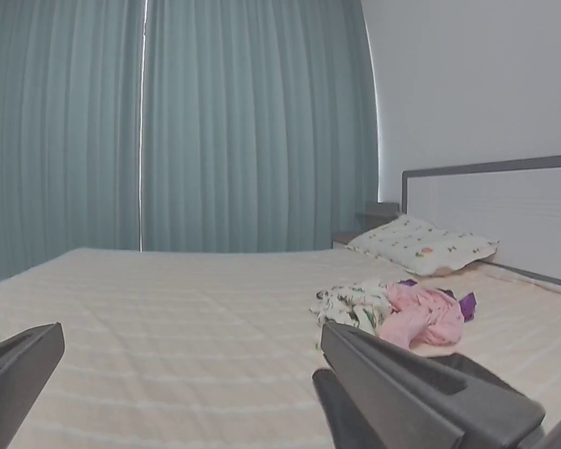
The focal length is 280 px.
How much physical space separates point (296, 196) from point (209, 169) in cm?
62.7

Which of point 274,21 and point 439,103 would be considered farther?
point 274,21

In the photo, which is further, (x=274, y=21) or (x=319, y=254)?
(x=274, y=21)

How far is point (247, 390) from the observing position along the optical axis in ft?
1.510

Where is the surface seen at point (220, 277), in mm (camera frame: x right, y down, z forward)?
(-227, 209, 1089)

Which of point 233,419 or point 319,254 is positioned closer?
point 233,419

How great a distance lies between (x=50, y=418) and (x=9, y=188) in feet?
6.565

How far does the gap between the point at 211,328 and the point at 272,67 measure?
177.9cm

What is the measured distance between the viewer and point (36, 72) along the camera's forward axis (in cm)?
132.0

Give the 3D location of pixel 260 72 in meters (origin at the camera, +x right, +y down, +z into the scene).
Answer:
(-0.094, -1.041, 1.801)

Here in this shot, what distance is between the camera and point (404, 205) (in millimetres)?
1815

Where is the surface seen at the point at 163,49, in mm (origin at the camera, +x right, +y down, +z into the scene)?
(-738, -1206, 1585)

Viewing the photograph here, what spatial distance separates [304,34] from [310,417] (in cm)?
222.7

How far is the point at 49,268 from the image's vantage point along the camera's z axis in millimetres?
896

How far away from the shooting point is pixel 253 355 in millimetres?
571

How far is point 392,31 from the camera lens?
1.713 m

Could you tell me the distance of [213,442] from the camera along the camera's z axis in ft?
1.089

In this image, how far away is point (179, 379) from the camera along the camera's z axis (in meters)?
0.454

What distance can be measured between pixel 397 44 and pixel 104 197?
224.1 cm

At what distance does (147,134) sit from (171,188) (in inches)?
15.70

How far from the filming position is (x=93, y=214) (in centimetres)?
159.3
